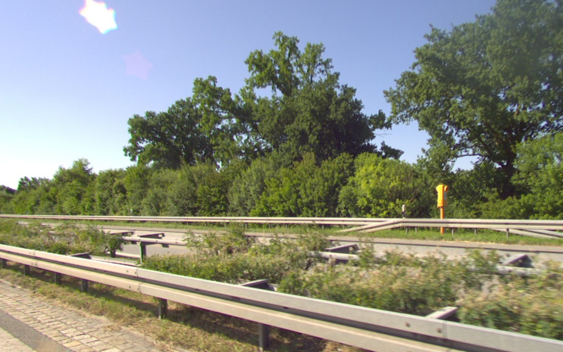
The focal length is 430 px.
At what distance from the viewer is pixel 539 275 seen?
3292 millimetres

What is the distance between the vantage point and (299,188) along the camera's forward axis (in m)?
26.0

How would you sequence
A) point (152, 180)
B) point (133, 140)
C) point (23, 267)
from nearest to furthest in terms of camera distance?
point (23, 267)
point (152, 180)
point (133, 140)

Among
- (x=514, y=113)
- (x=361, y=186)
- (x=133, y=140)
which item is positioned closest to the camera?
(x=361, y=186)

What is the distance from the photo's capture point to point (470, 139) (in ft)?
88.5

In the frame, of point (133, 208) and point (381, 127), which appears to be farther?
point (381, 127)

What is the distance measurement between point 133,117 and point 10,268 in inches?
2528

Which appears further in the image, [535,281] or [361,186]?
[361,186]

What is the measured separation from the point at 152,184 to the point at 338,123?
17891mm

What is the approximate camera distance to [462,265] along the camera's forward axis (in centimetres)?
350

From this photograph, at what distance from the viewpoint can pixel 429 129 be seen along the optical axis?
2867 cm

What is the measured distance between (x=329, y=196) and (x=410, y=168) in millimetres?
4986

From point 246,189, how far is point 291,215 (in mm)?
4731

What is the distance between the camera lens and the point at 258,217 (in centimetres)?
2779

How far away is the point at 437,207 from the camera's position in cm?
2059

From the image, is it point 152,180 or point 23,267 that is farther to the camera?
point 152,180

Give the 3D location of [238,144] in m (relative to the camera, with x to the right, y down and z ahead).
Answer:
(-4.96, -3.55, 52.22)

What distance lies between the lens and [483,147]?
3213 centimetres

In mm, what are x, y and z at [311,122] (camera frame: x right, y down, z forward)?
(2782, -4693, 39279)

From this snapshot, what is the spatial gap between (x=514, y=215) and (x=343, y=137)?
26.4 meters

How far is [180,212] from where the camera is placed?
113 feet

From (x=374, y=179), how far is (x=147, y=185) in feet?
86.3

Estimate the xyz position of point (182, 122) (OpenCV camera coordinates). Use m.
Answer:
(-15.75, -8.27, 72.49)
